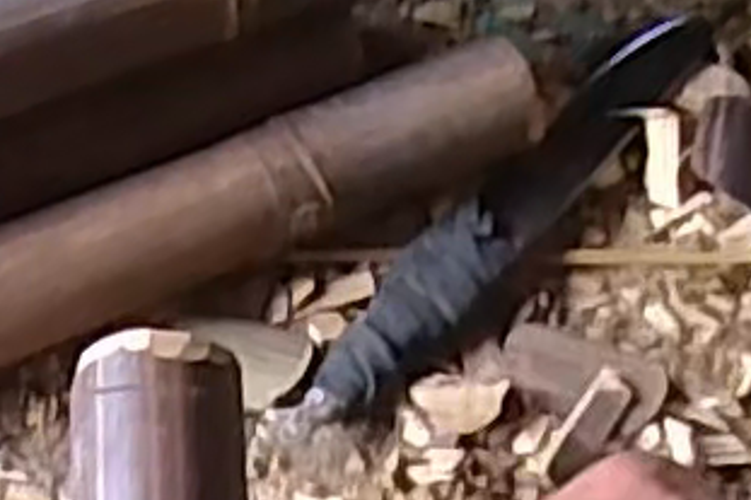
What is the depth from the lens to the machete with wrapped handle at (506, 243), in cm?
63.0
